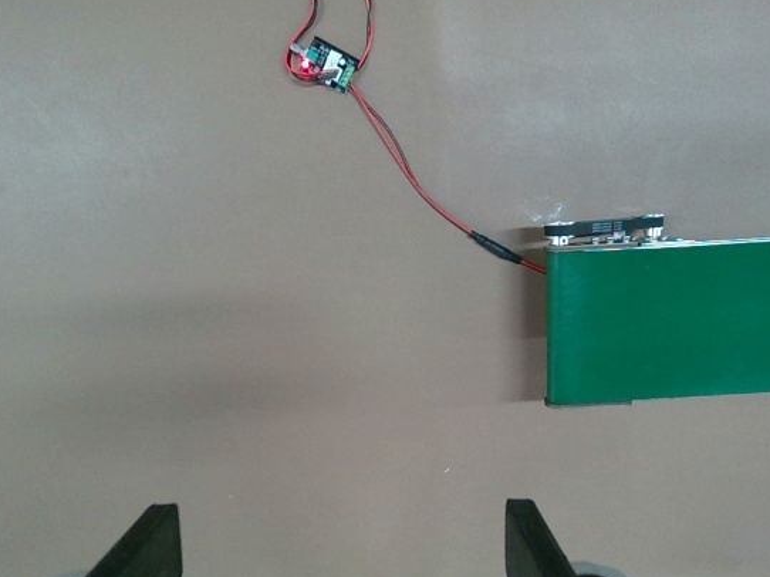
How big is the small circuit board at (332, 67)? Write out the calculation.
Actual size: about 5.0 cm
Endpoints: (305, 52), (351, 78)
Size in pixels = sqrt((351 - 305)^2 + (78 - 52)^2) = 53 px
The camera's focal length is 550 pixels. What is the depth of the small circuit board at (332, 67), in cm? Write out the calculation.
Depth = focal length * actual size / size in pixels = 550 * 5.0 / 53 = 51.9 cm
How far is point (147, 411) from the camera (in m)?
0.612
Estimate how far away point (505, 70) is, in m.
0.536
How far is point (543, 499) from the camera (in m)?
0.632
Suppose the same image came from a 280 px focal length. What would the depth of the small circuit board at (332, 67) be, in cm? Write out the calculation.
Depth = focal length * actual size / size in pixels = 280 * 5.0 / 53 = 26.4 cm
